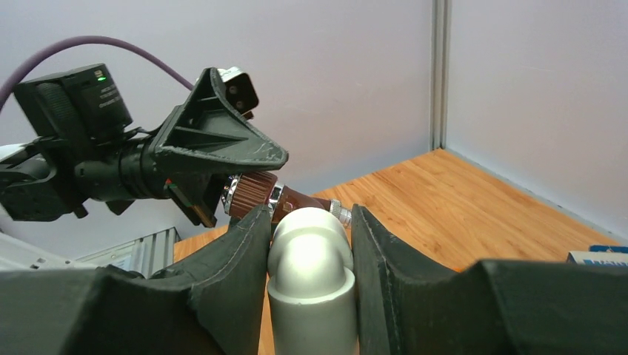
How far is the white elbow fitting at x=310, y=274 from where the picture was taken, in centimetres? I'd estimate 11 cm.
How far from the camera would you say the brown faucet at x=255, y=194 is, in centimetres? Looks like 20 cm.
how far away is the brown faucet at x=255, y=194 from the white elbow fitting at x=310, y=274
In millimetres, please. It's about 97 mm.
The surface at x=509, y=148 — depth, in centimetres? That's 68 cm.
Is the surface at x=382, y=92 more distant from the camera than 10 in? yes
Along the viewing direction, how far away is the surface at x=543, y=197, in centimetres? Depth: 62 cm.
